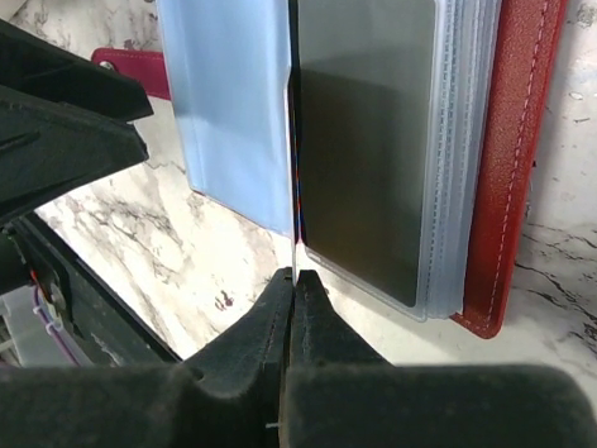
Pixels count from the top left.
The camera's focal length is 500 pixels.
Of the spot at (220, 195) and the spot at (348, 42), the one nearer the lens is the spot at (348, 42).
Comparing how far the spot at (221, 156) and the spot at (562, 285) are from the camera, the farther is the spot at (221, 156).
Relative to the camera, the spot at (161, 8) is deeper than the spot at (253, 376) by one hundred seventeen millimetres.
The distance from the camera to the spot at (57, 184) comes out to one hundred eighty-three millimetres.
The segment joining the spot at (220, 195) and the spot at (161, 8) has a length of seventy-six millimetres.
